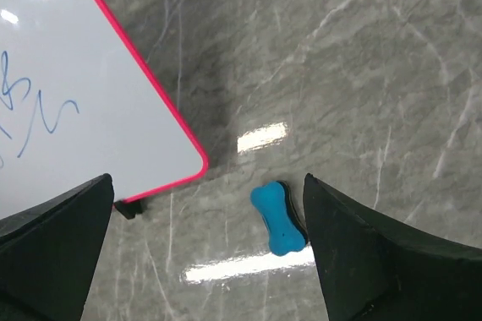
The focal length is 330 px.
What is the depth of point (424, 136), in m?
0.29
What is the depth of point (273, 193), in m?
0.33
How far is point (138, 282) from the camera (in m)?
0.43
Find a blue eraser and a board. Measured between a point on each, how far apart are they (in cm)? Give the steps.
Blue eraser: pixel (272, 199), depth ≈ 33.1 cm
Board: pixel (54, 104), depth ≈ 34.6 cm
Offset in the image plane ≈ 24.6 cm
Depth offset = 34.6 − 33.1 = 1.5 cm
Total distance = √(offset in the image plane² + depth offset²) = √(24.6² + 1.5²) = 24.6 cm
